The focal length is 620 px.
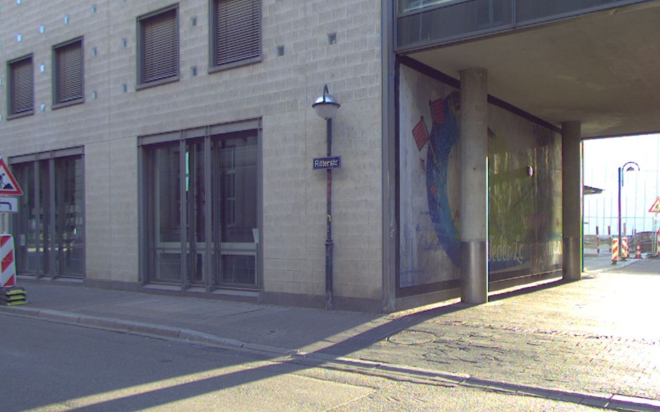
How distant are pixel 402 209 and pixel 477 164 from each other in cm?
190

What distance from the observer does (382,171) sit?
10145 mm

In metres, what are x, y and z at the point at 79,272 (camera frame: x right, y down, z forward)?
(-6.40, 1.66, 15.85)

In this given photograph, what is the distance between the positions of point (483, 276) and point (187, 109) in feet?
22.6

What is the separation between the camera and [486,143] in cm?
1331

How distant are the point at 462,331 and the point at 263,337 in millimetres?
2757

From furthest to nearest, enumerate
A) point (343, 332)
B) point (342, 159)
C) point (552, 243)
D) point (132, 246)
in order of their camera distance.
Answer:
point (552, 243) > point (132, 246) > point (342, 159) > point (343, 332)

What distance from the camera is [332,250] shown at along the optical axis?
10.6 metres

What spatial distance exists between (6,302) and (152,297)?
112 inches

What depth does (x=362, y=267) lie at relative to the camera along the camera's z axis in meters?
10.3

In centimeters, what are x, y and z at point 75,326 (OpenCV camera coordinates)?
(-416, 191, 1015)

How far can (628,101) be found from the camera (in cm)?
1463

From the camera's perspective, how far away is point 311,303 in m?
11.0

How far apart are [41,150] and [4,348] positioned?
994cm

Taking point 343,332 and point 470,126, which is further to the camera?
point 470,126

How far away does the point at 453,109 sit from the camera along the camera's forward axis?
12014 millimetres

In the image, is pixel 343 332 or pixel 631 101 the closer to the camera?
pixel 343 332

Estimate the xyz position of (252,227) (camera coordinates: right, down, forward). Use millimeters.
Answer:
(-1588, 442, 12846)

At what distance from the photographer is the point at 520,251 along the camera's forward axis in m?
14.8

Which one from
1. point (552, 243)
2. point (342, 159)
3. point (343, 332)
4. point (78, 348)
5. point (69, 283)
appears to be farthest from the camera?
point (552, 243)

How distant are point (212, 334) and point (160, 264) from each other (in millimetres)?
6024

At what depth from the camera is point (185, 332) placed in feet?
29.9
